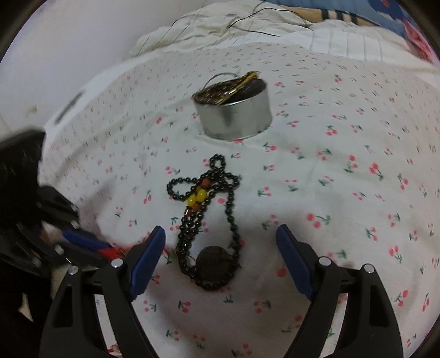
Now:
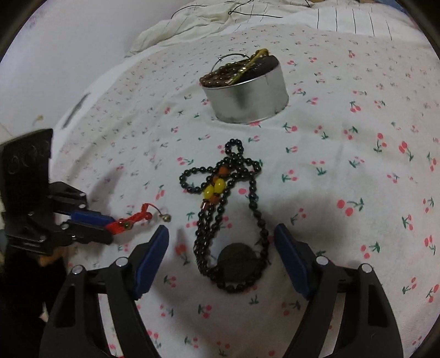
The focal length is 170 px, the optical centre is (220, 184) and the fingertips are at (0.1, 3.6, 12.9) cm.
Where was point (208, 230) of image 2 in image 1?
[188, 233]
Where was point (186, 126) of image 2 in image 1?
[176, 137]
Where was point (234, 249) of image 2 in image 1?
[211, 251]
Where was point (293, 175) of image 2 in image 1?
[267, 191]
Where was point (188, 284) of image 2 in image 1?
[170, 281]
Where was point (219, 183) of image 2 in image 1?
[201, 193]
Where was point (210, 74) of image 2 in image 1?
[202, 91]
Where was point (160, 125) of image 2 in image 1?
[151, 134]
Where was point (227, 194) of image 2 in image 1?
[207, 203]
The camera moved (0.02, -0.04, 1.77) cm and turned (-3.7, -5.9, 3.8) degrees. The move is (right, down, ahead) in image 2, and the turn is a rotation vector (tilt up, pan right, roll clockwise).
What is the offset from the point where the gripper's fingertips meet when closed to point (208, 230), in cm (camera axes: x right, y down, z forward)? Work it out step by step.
Same point in image 1: (188, 233)
Lens distortion: small
Corrected for the turn = (188, 233) rotated by (3.7, 5.9, -3.8) degrees = (209, 222)
Shift in y = 222 - 230 = -8 px, too small to triangulate
Depth by eye ~ 13.0 cm
Right of the camera = (x - centre x) * depth / focal length = (208 - 220) * 13.0 / 170 = -0.9 cm
Down from the camera = (y - centre y) * depth / focal length = (230 - 184) * 13.0 / 170 = 3.5 cm
From the fingertips = (right, down, depth) - fingertips = (-0.9, 3.5, 13.0) - (0.1, 3.6, 12.9) = (-1.0, -0.1, 0.1) cm
Would the fingertips close on that exact spot? yes
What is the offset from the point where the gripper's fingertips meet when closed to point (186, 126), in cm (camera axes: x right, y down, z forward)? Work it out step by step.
Same point in image 1: (176, 137)
Lens distortion: small
Corrected for the turn = (176, 137) rotated by (3.7, 5.9, -3.8) degrees = (190, 129)
Shift in x = 190 - 186 = 4 px, too small to triangulate
Depth by eye ~ 20.9 cm
Right of the camera ~ -4.4 cm
Down from the camera ~ -7.6 cm
From the fingertips = (right, down, depth) - fingertips = (-4.4, -7.6, 20.9) - (0.1, 3.6, 12.9) = (-4.5, -11.2, 8.0) cm
Would the fingertips close on that exact spot? no
